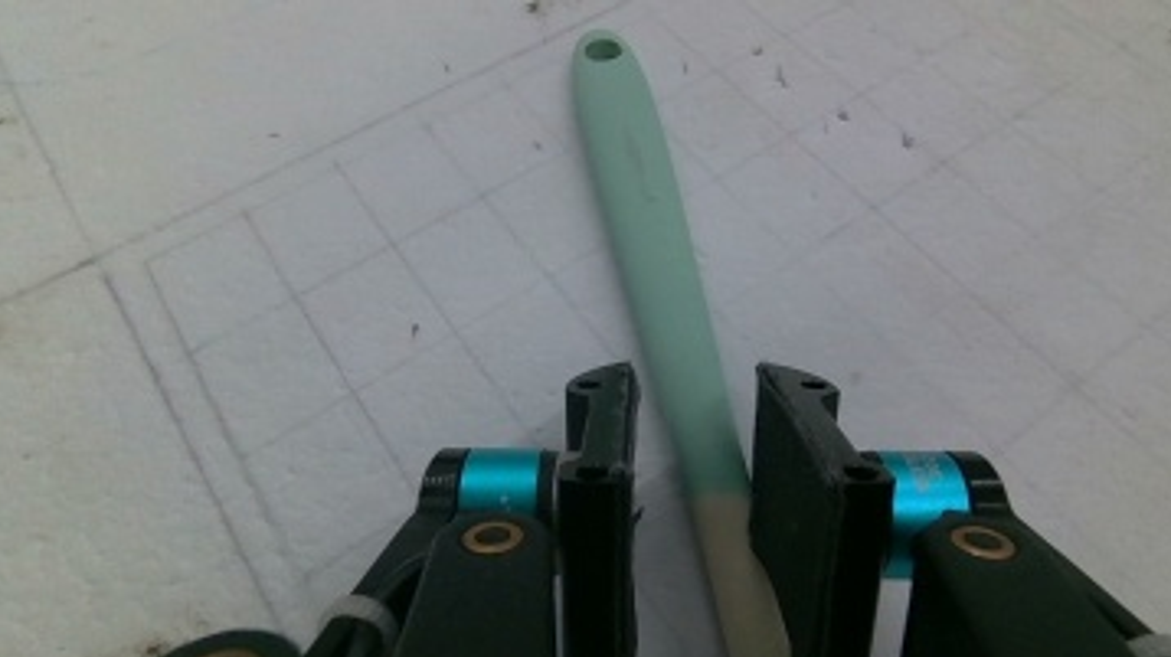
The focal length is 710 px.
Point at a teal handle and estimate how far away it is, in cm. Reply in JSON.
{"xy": [616, 109], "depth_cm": 14.4}
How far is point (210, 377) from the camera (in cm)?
12.0
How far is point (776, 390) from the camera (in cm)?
8.9
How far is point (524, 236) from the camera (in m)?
0.13
